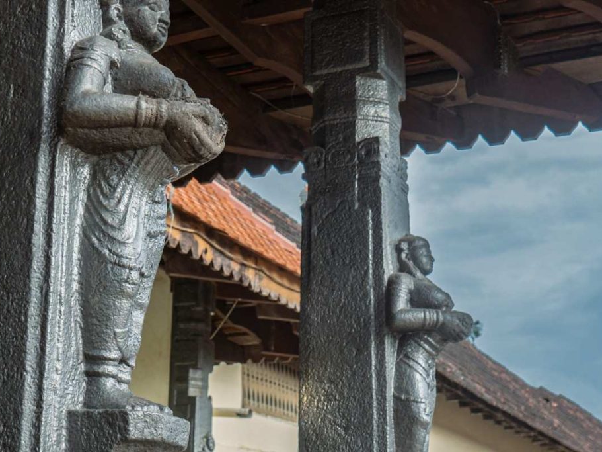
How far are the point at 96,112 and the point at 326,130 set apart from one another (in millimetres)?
2697

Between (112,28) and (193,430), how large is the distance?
6.01 meters

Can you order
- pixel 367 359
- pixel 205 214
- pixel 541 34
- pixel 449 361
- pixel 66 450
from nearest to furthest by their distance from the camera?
pixel 66 450
pixel 367 359
pixel 541 34
pixel 205 214
pixel 449 361

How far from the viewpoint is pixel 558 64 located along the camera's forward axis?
712cm

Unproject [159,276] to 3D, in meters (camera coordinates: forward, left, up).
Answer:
(9.27, 1.13, -0.40)

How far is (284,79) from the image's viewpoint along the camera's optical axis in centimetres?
750

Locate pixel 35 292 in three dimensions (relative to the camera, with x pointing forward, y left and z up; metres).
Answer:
(2.72, 0.62, -0.15)

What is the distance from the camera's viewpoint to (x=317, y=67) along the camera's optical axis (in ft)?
18.0

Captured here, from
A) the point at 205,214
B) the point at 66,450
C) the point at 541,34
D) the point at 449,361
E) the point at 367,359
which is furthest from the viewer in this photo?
the point at 449,361

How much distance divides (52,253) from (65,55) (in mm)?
519

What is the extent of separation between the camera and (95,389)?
9.12 feet

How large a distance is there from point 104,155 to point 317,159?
255 centimetres

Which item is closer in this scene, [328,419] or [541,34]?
[328,419]

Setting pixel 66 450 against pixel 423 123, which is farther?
pixel 423 123

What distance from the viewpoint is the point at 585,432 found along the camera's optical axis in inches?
758

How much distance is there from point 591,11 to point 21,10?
3882 millimetres

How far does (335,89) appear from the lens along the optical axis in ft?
17.7

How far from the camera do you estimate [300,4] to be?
21.1 feet

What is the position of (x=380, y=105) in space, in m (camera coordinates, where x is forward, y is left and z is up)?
(5.33, -0.37, 0.55)

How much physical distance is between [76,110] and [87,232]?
0.99 feet

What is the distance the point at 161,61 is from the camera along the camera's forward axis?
7.17 metres

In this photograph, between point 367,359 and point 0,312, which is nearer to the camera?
point 0,312

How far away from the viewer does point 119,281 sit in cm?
282
